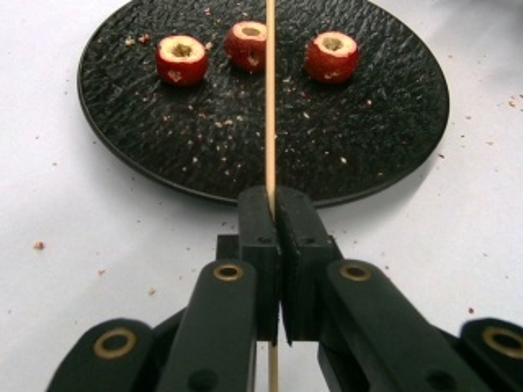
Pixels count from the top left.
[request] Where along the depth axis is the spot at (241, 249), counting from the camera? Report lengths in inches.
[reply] The depth is 3.1 in.
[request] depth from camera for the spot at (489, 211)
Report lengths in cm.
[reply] About 18.8 cm.
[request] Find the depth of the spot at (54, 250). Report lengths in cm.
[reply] Approximately 15.1 cm.
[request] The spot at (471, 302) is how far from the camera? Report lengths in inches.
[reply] That's 6.2 in.
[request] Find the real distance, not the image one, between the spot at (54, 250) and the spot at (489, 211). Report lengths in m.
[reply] I'd say 0.211 m.
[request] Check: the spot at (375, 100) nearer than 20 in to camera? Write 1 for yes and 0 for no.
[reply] 1
